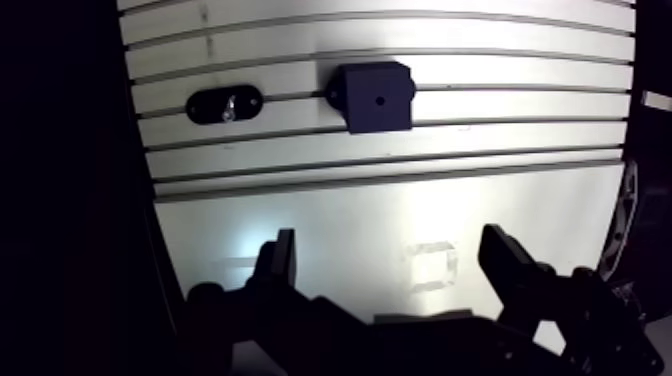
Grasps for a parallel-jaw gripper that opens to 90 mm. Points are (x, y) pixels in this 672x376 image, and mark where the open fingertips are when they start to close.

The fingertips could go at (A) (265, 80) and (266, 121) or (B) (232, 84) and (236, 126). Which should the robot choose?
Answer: B

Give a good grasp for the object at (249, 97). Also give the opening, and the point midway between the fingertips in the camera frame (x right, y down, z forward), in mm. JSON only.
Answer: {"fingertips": [[224, 82], [232, 131]], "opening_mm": 64, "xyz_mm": [-118, -108, 472]}

